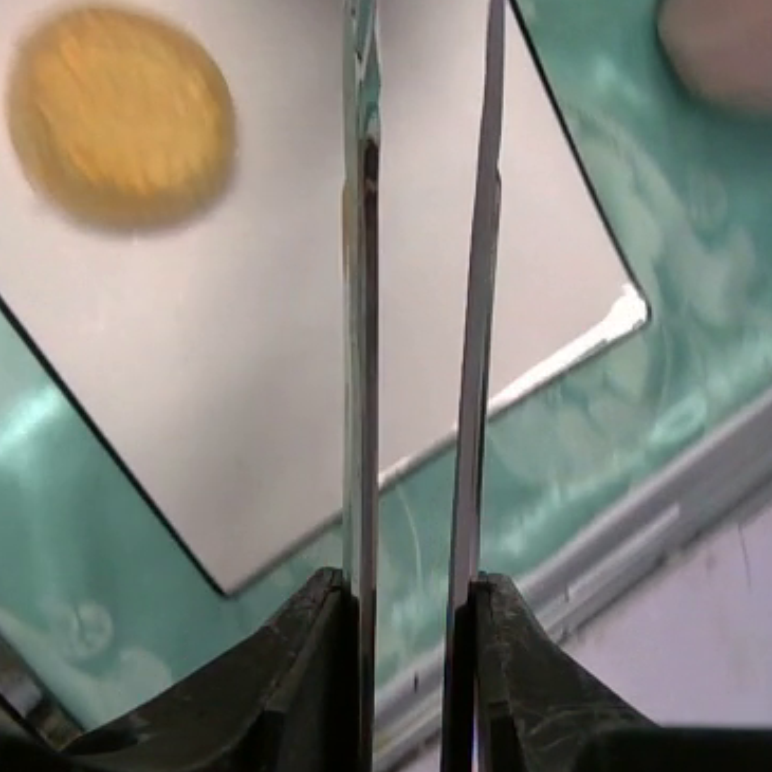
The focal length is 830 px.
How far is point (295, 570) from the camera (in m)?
0.349
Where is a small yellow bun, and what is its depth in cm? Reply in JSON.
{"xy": [117, 100], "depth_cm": 24.2}
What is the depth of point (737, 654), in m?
0.462
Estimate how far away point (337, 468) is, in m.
0.331
